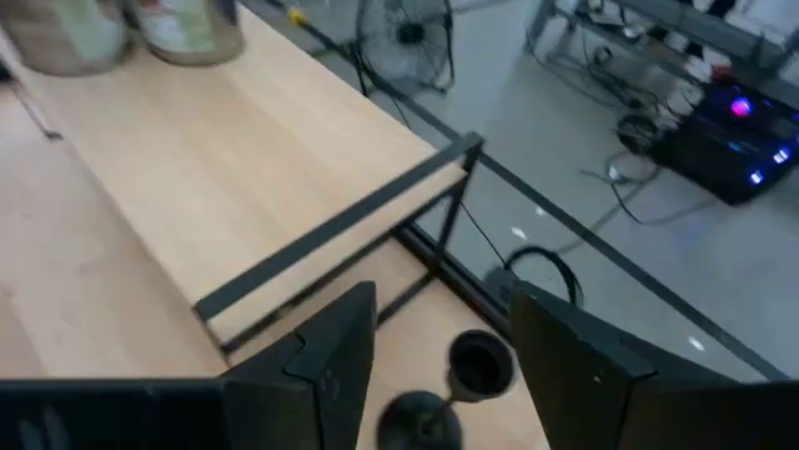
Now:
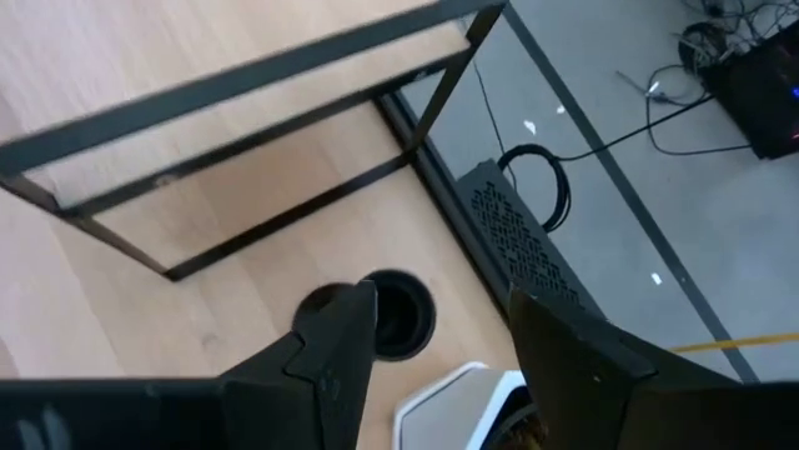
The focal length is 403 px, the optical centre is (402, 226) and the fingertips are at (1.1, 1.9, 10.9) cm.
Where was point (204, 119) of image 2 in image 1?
[305, 263]
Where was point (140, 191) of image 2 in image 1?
[268, 324]
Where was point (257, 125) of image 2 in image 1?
[340, 259]
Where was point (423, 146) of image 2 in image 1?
[445, 260]
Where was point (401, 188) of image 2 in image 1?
[435, 298]
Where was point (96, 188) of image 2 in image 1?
[242, 326]
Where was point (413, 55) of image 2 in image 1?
[431, 189]
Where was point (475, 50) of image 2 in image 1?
[468, 177]
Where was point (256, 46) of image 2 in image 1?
[325, 208]
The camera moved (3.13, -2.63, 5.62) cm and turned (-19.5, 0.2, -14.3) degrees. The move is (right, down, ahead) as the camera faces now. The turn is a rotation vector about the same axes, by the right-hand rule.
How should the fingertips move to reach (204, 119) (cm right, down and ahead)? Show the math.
In image 1: (305, 263)
Lens distortion: small
Without the rotation = (305, 263) rotated by (19.5, -0.2, 14.3) degrees = (311, 98)
Disparity in x = 311 − 204 = 107 px
Pixels from centre = 311 − 402 = -91 px
Depth = (focal length × move right − pixels from centre × move ahead) / disparity = (403 × 3.13 − (-91) × 5.62) / 107 = (1261.39 − (-511.42)) / 107 = 1772.81 / 107 = 16.6 cm
Right of the camera = (x − centre x) × depth / focal length = (204 − 402) × 16.6 / 403 = -8.2 cm
Down from the camera = (y − centre y) × depth / focal length = (119 − 226) × 16.6 / 403 = -4.4 cm
Offset = (right, down, depth) − fingertips = (-8.2, -4.4, 16.6) − (1.1, 1.9, 10.9) = (-9.3, -6.3, 5.7) cm
Between the fingers? no
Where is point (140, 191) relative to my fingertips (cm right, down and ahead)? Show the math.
In image 1: (268, 324)
Lens distortion: small
Without the rotation = (268, 324) rotated by (19.5, -0.2, 14.3) degrees = (265, 150)
Disparity in x = 265 − 140 = 125 px
Pixels from centre = 265 − 402 = -137 px
Depth = (focal length × move right − pixels from centre × move ahead) / disparity = (403 × 3.13 − (-137) × 5.62) / 125 = (1261.39 − (-769.94)) / 125 = 2031.33 / 125 = 16.3 cm
Right of the camera ≈ -10.8 cm
Down from the camera ≈ -1.4 cm
Offset = (right, down, depth) − fingertips = (-10.8, -1.4, 16.3) − (1.1, 1.9, 10.9) = (-11.9, -3.3, 5.4) cm
Between the fingers? no
